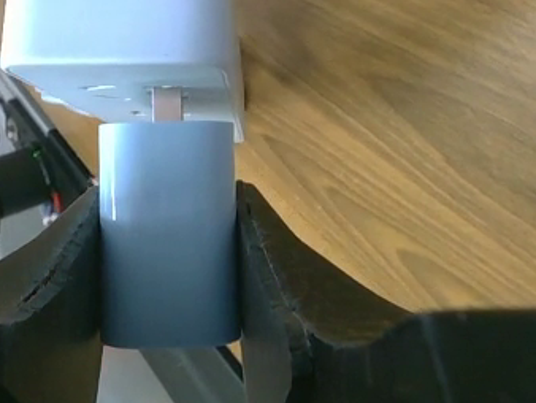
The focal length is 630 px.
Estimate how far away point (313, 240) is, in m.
0.313
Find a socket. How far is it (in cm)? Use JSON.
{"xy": [118, 24], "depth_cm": 11.2}
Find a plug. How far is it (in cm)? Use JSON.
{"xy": [170, 238], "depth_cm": 11.7}
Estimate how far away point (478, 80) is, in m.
0.209
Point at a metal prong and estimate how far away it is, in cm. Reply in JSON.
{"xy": [167, 105], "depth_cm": 12.8}
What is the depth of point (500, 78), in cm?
20.2
